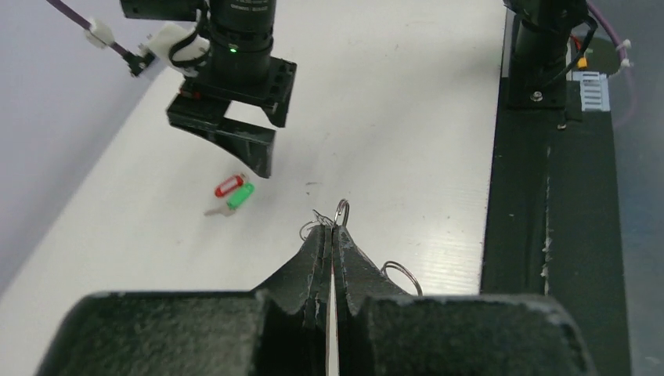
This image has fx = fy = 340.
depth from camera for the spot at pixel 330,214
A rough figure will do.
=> 45 centimeters.
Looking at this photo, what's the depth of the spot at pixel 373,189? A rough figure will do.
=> 45 centimeters.
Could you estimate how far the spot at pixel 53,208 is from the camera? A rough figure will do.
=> 62 centimeters.
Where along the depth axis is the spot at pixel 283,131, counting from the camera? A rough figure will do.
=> 56 centimeters.
